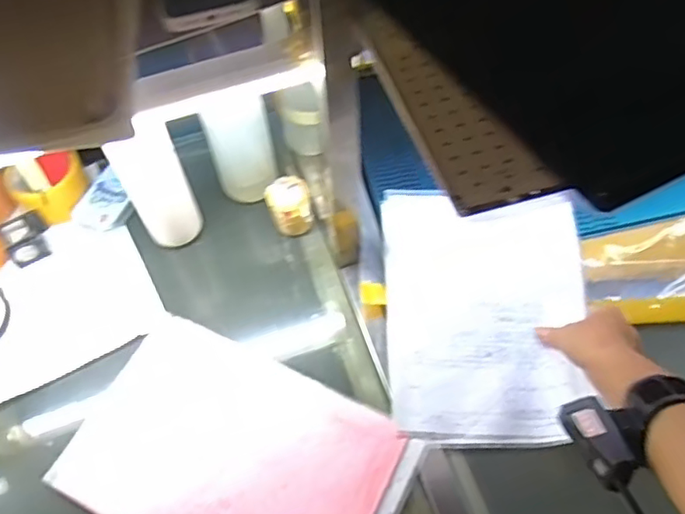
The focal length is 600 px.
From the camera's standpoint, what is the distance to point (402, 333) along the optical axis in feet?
2.138

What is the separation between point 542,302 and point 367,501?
28.7 cm

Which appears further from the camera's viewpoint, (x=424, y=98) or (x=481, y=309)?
(x=481, y=309)

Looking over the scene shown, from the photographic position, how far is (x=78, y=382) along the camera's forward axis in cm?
65.1

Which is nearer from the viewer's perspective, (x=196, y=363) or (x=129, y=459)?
(x=129, y=459)

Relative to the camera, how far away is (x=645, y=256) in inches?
27.57

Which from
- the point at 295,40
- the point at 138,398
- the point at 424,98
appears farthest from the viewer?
the point at 138,398

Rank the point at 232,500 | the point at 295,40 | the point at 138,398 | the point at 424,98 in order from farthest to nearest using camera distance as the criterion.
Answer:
the point at 138,398
the point at 232,500
the point at 295,40
the point at 424,98

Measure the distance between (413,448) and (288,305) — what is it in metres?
0.222

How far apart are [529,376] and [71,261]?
0.561 m

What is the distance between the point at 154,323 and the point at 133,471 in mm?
170

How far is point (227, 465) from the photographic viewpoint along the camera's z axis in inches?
23.00

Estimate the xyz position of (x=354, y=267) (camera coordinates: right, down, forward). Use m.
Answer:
(0.013, 0.013, 0.695)

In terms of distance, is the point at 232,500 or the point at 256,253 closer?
the point at 232,500

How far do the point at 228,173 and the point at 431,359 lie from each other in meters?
0.333

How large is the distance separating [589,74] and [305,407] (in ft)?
1.575

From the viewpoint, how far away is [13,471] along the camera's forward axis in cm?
59.4

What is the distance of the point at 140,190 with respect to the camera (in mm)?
661

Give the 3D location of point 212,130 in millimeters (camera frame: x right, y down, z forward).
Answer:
(-152, -146, 693)

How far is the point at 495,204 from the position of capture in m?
0.363

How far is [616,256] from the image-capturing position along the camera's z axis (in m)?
0.702

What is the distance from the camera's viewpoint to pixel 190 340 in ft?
2.191

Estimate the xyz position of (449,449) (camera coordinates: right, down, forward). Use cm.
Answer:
(10.6, 19.2, 59.0)
